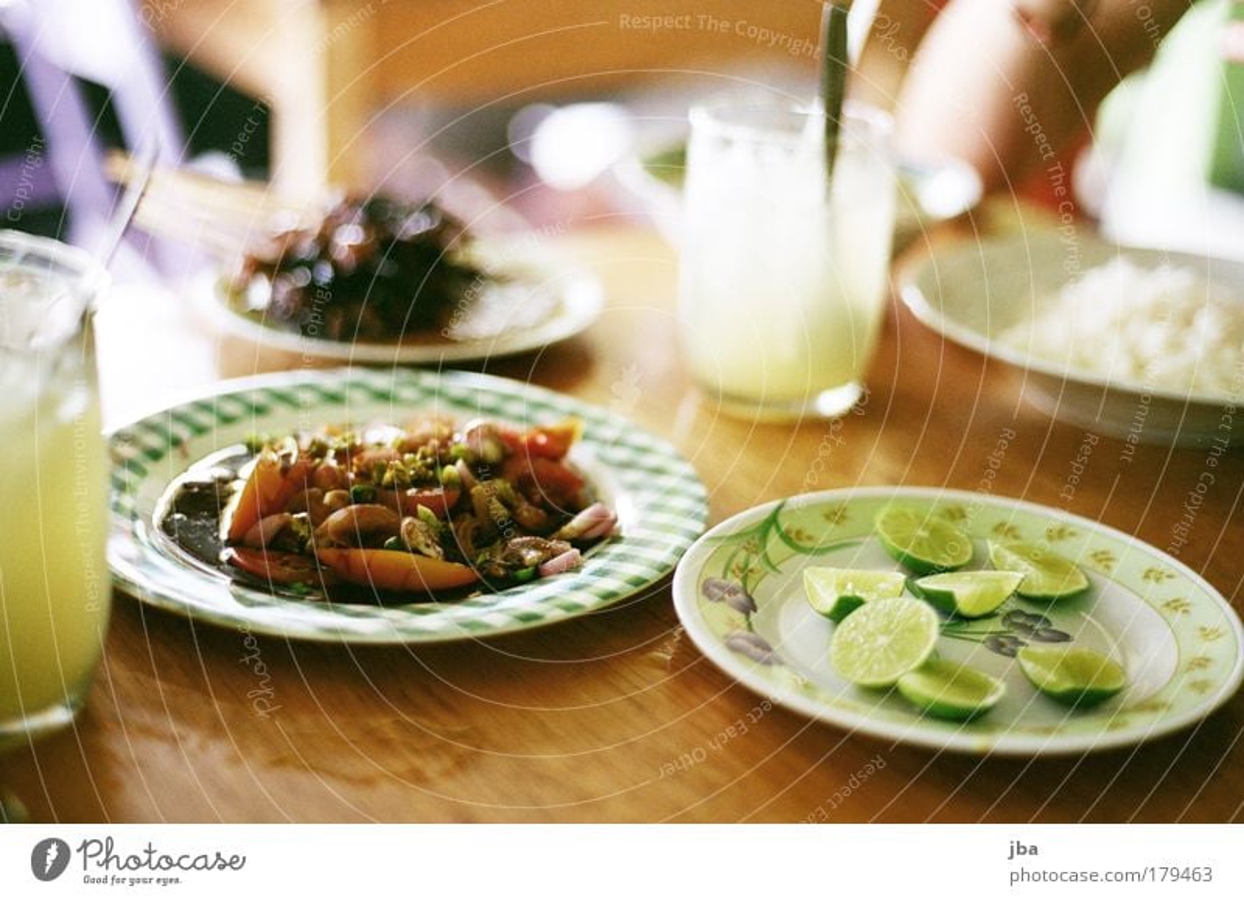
How far is it from the glass of lemonade at pixel (784, 257) over to the plate of meat salad at pixel (394, 505)?
(A) 35 mm (B) 125 mm (C) 235 mm (D) 66 mm

(C) 235 mm

Tell me how far into the scene the lime wedge at pixel (967, 591) sits, measured from the camera.
(A) 4647 mm (B) 1254 mm (C) 652 mm (D) 2414 mm

(C) 652 mm

Need to know if the tomato slice at pixel (397, 569) is further from the camera than the glass of lemonade at pixel (784, 257).
(A) No (B) Yes

(A) No

how far is it the lime wedge at pixel (967, 591) to the tomato slice at pixel (397, 569)
(A) 131 mm (B) 86 mm (C) 200 mm

(C) 200 mm

the depth at the plate of meat salad at pixel (394, 505)?
(A) 1803 mm (B) 1100 mm (C) 2954 mm (D) 672 mm

(D) 672 mm

Which of these two is further from the camera: the point at (297, 524), the point at (372, 235)?
(A) the point at (372, 235) (B) the point at (297, 524)

(A) the point at (372, 235)

